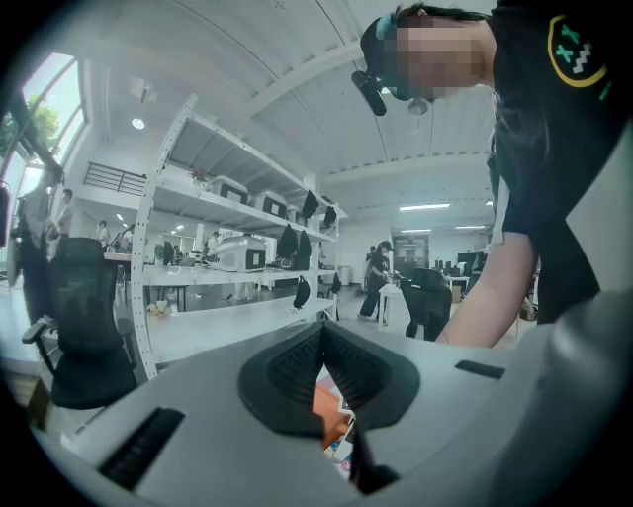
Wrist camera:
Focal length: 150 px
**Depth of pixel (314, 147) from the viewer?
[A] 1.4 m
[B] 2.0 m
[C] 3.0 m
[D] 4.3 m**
[B]

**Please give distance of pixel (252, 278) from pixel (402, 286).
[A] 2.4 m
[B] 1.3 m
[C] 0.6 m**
[B]

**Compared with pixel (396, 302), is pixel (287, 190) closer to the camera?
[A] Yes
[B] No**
[A]

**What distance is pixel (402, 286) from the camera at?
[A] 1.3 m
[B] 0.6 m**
[A]

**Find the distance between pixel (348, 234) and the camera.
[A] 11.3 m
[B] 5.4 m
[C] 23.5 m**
[B]

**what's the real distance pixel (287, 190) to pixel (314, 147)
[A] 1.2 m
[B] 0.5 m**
[A]

